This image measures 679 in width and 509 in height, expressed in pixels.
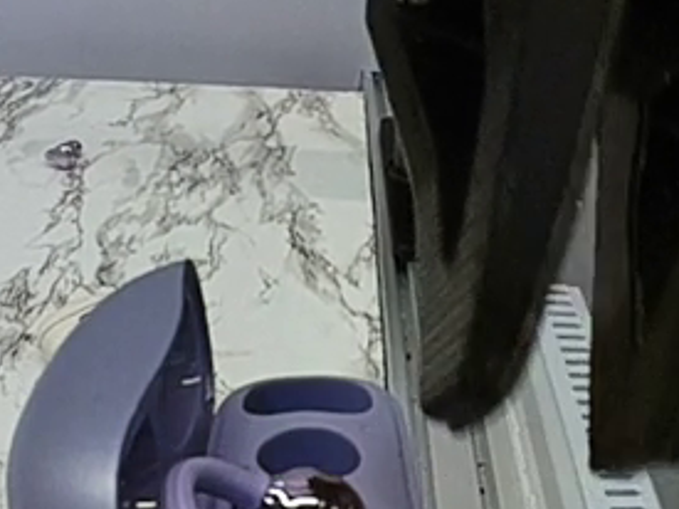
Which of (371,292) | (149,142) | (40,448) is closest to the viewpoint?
(40,448)

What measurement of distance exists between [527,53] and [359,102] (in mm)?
657

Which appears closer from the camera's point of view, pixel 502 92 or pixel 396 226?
pixel 502 92

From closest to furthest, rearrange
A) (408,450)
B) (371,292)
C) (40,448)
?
(40,448) → (408,450) → (371,292)

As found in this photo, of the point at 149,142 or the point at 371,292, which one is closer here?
the point at 371,292

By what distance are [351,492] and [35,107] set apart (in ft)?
2.123

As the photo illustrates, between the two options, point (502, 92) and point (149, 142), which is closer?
point (502, 92)

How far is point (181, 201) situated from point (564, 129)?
0.504 metres

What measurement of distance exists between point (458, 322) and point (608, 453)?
0.026m

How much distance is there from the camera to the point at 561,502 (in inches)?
14.41

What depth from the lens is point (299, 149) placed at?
0.632 metres

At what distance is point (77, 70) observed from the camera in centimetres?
77.5

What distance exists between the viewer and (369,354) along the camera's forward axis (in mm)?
442

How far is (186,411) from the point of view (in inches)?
3.79

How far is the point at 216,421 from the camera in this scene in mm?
112

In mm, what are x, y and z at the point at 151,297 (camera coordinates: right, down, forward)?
(-22, 5, 97)

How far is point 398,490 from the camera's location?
0.321ft

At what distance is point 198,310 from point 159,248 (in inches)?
16.36

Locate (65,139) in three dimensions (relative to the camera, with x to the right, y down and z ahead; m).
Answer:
(-0.213, -0.088, 0.620)

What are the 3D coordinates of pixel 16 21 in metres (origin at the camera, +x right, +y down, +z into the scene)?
(-0.315, -0.225, 0.746)

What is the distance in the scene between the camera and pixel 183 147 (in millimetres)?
624

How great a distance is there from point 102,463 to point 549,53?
54 mm

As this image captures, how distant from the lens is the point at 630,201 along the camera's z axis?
0.331 feet
